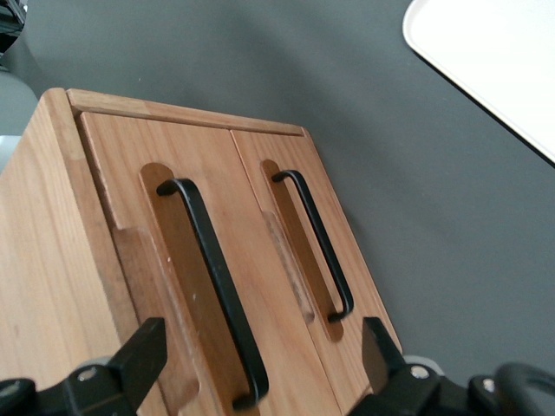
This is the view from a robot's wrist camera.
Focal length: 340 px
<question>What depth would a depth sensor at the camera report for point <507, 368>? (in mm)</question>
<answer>about 94 millimetres</answer>
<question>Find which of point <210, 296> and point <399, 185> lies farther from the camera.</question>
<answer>point <399, 185></answer>
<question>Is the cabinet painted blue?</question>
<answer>No, the cabinet has a natural wood look.</answer>
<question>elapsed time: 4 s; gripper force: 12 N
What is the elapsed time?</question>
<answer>4 s</answer>
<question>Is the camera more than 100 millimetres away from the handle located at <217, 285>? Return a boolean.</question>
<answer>true</answer>
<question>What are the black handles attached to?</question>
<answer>The black handles are on the front of the wooden cabinet.</answer>
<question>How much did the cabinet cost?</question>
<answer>Can't tell from the photo.</answer>
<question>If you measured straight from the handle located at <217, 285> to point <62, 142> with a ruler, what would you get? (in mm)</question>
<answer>about 132 millimetres</answer>
